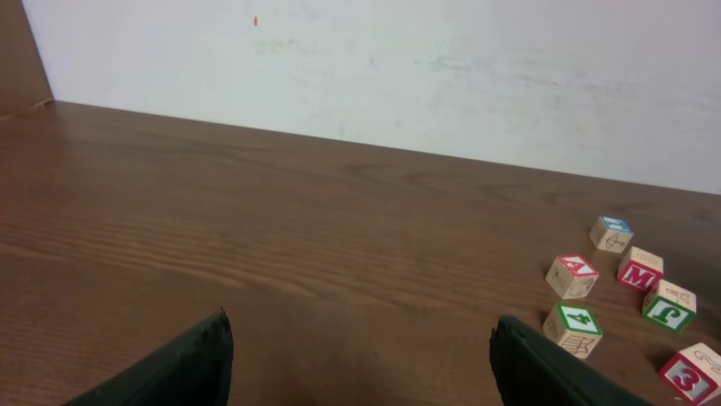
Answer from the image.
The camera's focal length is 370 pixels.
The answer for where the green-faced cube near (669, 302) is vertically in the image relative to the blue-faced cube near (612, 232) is down.
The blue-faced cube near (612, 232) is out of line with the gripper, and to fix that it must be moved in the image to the left.
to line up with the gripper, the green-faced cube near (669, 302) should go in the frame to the left.
